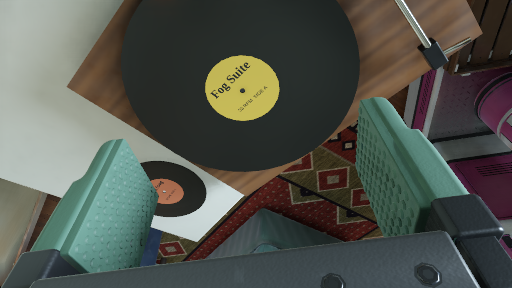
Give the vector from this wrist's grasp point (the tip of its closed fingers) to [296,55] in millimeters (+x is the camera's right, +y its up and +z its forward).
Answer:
(53, 110, 228)

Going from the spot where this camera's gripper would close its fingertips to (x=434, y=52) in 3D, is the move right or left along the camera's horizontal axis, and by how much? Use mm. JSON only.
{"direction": "right", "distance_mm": 208}

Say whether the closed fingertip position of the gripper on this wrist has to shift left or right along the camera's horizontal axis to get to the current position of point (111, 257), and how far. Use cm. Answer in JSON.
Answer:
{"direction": "left", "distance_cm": 4.5}

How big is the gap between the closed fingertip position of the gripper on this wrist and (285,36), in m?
0.25

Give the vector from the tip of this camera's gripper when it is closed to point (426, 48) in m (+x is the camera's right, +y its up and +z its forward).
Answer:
(0.197, 0.112, 0.207)

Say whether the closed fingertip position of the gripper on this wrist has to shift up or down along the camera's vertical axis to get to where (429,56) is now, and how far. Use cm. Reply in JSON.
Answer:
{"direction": "up", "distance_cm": 10.5}

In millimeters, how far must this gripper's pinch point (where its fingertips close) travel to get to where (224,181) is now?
401

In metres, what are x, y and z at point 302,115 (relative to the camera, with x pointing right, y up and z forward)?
(0.065, 0.040, 0.416)

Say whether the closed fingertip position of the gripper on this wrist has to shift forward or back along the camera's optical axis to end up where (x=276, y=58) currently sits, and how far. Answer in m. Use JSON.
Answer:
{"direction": "forward", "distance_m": 0.229}

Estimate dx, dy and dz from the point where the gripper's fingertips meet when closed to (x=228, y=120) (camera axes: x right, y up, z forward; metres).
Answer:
(-0.034, 0.037, 0.286)

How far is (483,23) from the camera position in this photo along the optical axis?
98.5cm

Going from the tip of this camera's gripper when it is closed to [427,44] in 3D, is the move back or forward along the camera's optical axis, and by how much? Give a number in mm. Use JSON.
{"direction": "forward", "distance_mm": 203}

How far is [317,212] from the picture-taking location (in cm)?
204.5

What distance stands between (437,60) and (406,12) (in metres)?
0.08

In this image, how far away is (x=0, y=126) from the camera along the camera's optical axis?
1.660 feet

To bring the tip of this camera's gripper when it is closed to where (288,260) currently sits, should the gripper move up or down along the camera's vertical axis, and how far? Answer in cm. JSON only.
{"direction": "down", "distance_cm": 2.1}

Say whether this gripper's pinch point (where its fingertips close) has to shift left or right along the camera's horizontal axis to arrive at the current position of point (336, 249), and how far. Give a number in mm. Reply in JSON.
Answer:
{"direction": "right", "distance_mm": 21}

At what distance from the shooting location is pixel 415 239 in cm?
6.2
